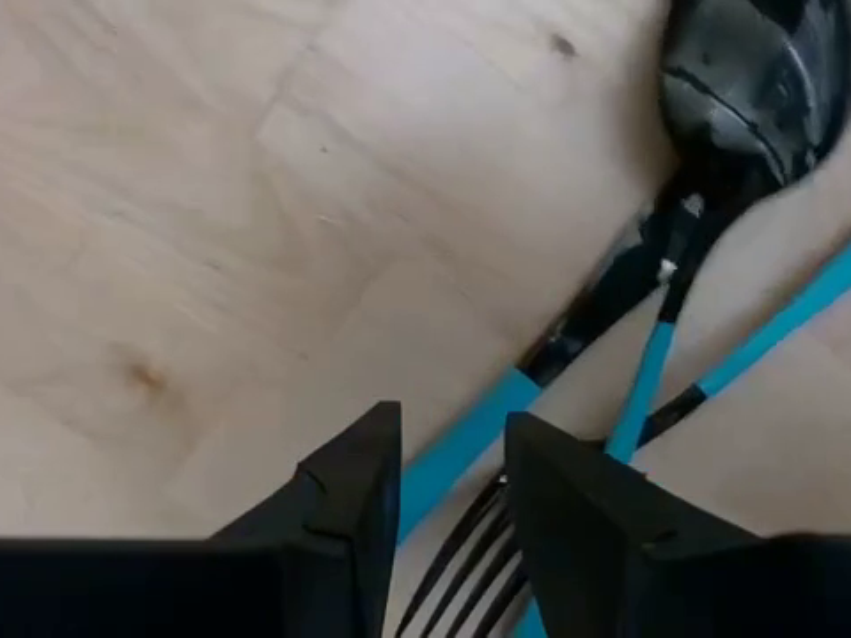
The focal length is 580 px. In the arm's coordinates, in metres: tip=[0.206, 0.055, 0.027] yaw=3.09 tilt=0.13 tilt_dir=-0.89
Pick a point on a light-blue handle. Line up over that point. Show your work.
Light-blue handle: pixel (442, 463)
Where the gripper would land: (459, 357)
Offset right in the picture ≈ -0.003 m
Offset up in the picture ≈ -0.029 m
Picture right, in the arm's axes = (cos(yaw), sin(yaw)) = (cos(3.09), sin(3.09)) = (-0.999, 0.052)
Picture up, in the arm's axes = (-sin(yaw), cos(yaw)) = (-0.052, -0.999)
Move = offset right * picture right + offset up * picture up = -0.003 * (-0.999, 0.052) + (-0.029) * (-0.052, -0.999) = (0.005, 0.029) m
Target = tip + move = (0.206, 0.055) + (0.005, 0.029) = (0.211, 0.084) m
Length of the move = sqrt(0.005^2 + 0.029^2) = 0.029 m
Lined up to begin with (within 0.02 m)? 0.029 >= 0.02, so no
